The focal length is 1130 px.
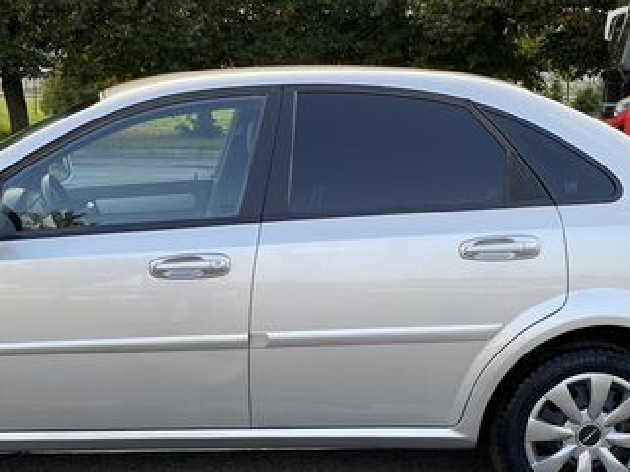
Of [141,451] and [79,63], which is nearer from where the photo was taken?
[141,451]

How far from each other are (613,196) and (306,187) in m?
1.09

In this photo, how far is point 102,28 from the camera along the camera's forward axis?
22.9 meters

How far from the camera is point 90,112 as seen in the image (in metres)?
4.08

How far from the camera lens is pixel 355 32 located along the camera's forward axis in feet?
86.0

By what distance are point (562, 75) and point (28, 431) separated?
23848 millimetres

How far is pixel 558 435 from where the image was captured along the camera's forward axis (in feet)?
13.4

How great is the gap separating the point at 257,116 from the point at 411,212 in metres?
0.65

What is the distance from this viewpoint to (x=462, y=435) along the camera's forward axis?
13.4ft

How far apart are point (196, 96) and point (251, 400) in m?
1.11

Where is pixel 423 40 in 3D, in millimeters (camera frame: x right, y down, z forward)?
(2336, -4257, 25461)

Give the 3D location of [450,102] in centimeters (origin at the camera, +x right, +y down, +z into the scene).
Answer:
(49, -48, 420)

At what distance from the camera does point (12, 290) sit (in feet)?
12.4

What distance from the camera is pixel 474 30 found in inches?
943

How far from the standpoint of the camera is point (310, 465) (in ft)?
15.2

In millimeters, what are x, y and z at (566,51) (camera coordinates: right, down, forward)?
(5281, -3866, 24954)

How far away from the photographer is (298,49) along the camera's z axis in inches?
1033

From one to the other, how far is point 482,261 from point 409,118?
0.59m

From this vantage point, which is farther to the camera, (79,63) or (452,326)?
(79,63)

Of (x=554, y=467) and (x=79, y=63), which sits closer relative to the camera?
(x=554, y=467)

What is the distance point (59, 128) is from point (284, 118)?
2.66 feet
